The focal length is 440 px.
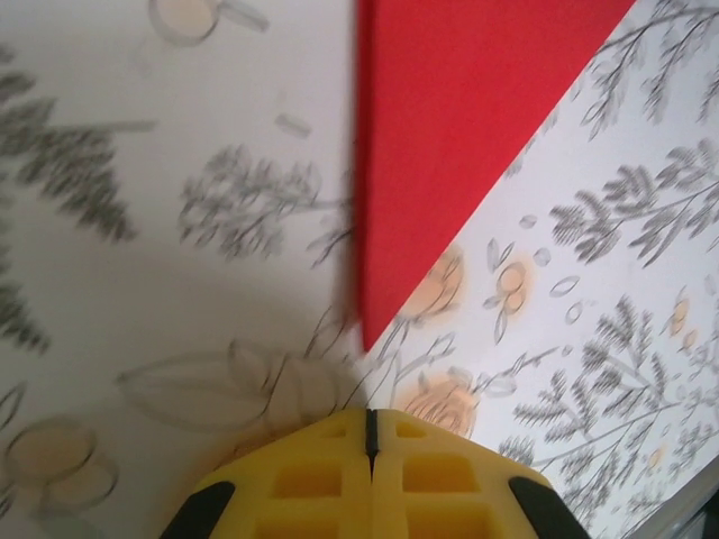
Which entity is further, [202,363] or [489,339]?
[489,339]

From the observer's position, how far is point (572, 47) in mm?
100

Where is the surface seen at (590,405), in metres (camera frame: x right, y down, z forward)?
(0.076, 0.046, 0.146)

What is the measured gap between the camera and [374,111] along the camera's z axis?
78mm

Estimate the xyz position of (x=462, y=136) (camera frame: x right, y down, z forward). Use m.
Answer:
(0.020, -0.027, 0.089)

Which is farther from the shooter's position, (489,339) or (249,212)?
(489,339)

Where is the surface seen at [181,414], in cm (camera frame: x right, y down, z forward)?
(-3.1, 2.5, 7.4)

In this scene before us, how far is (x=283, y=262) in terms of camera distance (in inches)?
3.03

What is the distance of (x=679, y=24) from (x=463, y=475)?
133mm

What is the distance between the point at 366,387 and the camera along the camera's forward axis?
94mm

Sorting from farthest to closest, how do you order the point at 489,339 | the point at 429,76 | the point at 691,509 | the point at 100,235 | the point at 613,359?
the point at 691,509 → the point at 613,359 → the point at 489,339 → the point at 429,76 → the point at 100,235

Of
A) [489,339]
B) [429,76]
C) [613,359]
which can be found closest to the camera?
[429,76]

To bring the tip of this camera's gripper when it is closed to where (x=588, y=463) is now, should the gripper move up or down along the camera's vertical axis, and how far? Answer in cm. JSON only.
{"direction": "down", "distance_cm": 3.5}

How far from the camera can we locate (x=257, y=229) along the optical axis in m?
0.073

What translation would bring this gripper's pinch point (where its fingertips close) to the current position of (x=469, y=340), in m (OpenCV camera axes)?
(0.024, -0.017, 0.013)

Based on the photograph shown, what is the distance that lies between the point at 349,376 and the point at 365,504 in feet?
0.112

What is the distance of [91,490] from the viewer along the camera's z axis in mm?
70

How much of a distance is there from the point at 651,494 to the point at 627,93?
0.178 meters

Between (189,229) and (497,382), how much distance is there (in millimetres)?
88

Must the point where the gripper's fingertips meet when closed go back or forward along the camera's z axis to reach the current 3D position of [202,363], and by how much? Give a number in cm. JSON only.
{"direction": "back", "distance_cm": 2.0}

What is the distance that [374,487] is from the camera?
0.061 m

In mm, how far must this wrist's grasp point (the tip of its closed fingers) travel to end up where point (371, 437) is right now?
18

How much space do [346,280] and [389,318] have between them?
0.013m

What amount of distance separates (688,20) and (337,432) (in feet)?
0.472

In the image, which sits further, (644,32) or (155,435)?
(644,32)

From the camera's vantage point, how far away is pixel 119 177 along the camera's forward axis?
0.061 metres

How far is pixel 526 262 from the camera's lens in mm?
111
